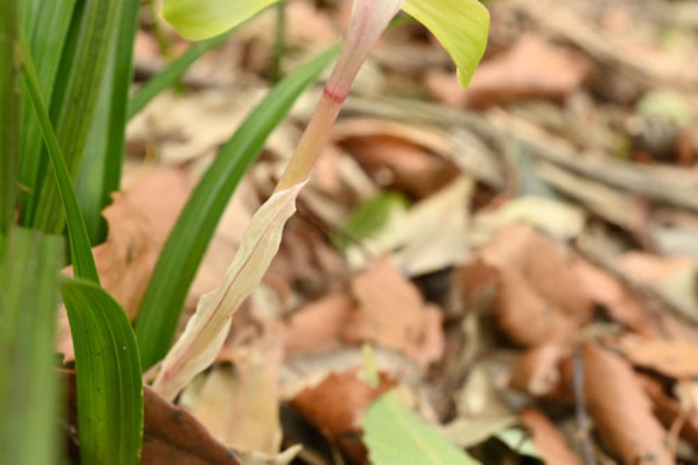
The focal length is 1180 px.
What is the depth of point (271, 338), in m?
0.351
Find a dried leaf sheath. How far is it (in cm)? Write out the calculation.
Position in the image: (226, 295)
Edge pixels: (165, 395), (299, 183)
Span in pixels = sqrt((299 - 165)**2 + (395 - 183)**2) = 251 px
Actual span ~ 5.4 cm
Depth = focal length * actual span / span in pixels = 1180 * 5.4 / 251 = 25.4 cm
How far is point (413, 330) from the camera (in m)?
0.393
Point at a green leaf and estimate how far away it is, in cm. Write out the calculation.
Position in the image: (211, 212)
Edge pixels: (144, 366), (334, 48)
Span in pixels = sqrt((334 - 144)**2 + (366 - 48)**2) = 370 px
Actual span ~ 9.3 cm
Depth = focal length * actual span / span in pixels = 1180 * 9.3 / 370 = 29.7 cm
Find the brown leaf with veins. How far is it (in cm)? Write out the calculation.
Position in the image: (533, 286)
Edge pixels: (497, 233), (570, 340)
Span in pixels = sqrt((570 - 497)**2 + (340 - 233)**2) = 130 px
Actual span ~ 4.6 cm
Depth = focal length * actual span / span in pixels = 1180 * 4.6 / 130 = 41.8 cm
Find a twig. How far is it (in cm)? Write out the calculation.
Position in the image: (581, 408)
Edge pixels: (575, 344), (588, 464)
Span in pixels = sqrt((588 - 575)**2 + (464 - 344)**2) = 121 px
Actual span ~ 3.5 cm
Depth = focal length * actual span / span in pixels = 1180 * 3.5 / 121 = 34.1 cm
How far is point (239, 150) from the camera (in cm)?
29.8
